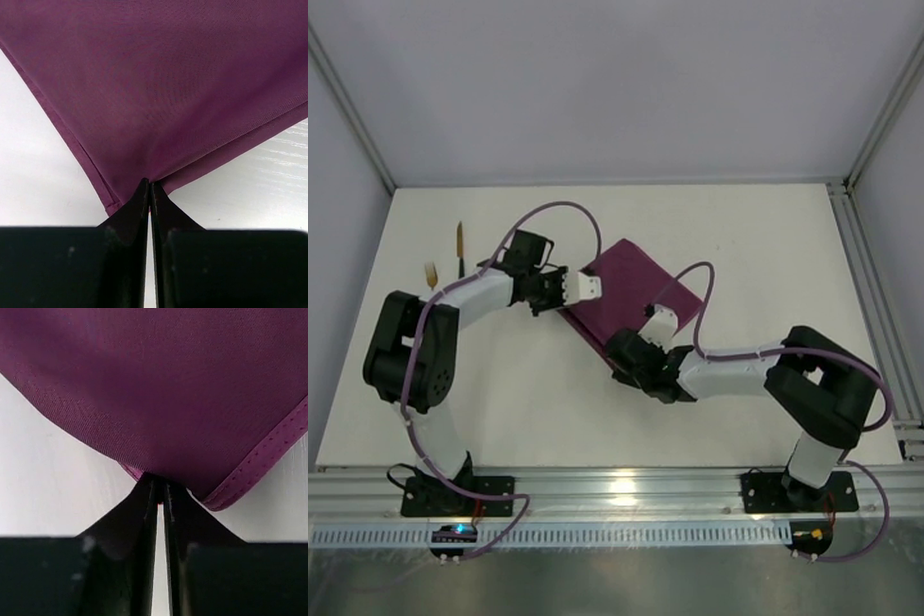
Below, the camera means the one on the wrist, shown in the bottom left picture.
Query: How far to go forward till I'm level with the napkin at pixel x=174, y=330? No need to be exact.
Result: Around 3 centimetres forward.
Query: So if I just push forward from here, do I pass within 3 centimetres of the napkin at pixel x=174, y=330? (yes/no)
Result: no
